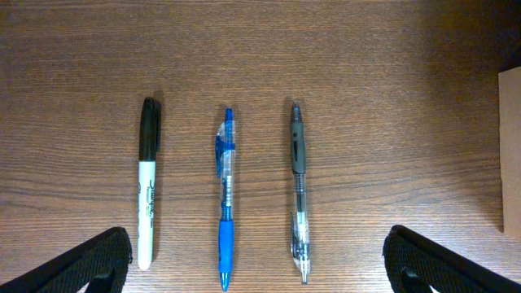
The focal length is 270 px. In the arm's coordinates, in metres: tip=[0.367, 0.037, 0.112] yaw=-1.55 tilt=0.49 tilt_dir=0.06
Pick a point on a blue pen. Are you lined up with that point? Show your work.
Blue pen: at (225, 139)
Going straight down, the gripper lands at: (262, 194)
Offset right in the picture ≈ -0.030 m
Offset up in the picture ≈ 0.044 m
Picture right, in the arm's axes = (cos(yaw), sin(yaw)) = (cos(-1.55), sin(-1.55)) = (0.021, -1.000)
Picture up, in the arm's axes = (-sin(yaw), cos(yaw)) = (1.000, 0.021)
Move = offset right × picture right + offset up × picture up = -0.030 × (0.021, -1.000) + 0.044 × (1.000, 0.021) = (0.043, 0.031) m
Goal = tip + move = (0.367, 0.037) + (0.043, 0.031) = (0.410, 0.068) m
Length of the move = √(0.043² + 0.031²) = 0.053 m
Lined up (within 0.02 m)? 0.053 ≥ 0.02, so no
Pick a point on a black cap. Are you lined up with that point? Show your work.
Black cap: at (151, 113)
Going straight down, the gripper lands at: (262, 194)
Offset right in the picture ≈ -0.089 m
Offset up in the picture ≈ 0.063 m
Picture right, in the arm's axes = (cos(yaw), sin(yaw)) = (cos(-1.55), sin(-1.55)) = (0.021, -1.000)
Picture up, in the arm's axes = (-sin(yaw), cos(yaw)) = (1.000, 0.021)
Move = offset right × picture right + offset up × picture up = -0.089 × (0.021, -1.000) + 0.063 × (1.000, 0.021) = (0.061, 0.090) m
Goal = tip + move = (0.367, 0.037) + (0.061, 0.090) = (0.428, 0.127) m
Length of the move = √(0.061² + 0.090²) = 0.109 m
Lined up (within 0.02 m)? 0.109 ≥ 0.02, so no
